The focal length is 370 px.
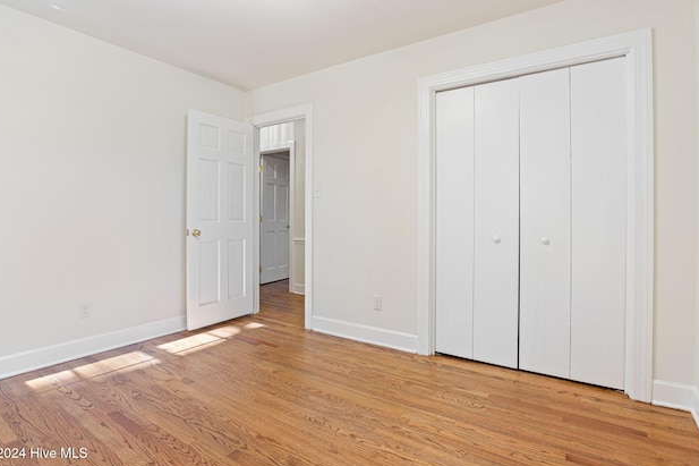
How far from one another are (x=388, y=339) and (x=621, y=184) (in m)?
2.02

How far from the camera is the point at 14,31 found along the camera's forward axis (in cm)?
252

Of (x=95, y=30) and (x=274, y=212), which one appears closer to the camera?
(x=95, y=30)

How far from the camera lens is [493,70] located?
2675 millimetres

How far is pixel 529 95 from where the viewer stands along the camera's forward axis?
2608 millimetres

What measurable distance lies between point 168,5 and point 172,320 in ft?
8.62

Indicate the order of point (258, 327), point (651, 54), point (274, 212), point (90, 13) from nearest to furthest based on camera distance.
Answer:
point (651, 54), point (90, 13), point (258, 327), point (274, 212)

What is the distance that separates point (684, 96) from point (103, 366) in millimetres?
4127

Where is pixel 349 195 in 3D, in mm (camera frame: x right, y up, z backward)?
(-2, 344, -3404)

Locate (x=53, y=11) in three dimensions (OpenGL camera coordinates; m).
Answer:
(-2.05, 1.53, -2.55)

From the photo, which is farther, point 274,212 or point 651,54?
point 274,212

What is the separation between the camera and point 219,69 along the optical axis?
356cm

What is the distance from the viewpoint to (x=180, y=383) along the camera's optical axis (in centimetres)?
241

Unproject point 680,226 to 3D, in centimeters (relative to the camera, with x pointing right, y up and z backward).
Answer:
(188, 4, -212)

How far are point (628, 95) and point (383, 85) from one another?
1735 mm

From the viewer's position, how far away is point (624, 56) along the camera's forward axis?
228 cm

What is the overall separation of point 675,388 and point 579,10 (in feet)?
7.75

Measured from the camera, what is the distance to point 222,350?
3031 mm

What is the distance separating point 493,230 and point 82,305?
3231 mm

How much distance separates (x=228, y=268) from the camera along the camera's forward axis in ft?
12.6

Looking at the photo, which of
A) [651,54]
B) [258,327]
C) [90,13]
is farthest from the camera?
[258,327]

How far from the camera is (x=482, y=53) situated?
8.99 ft

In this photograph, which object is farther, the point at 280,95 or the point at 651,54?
the point at 280,95
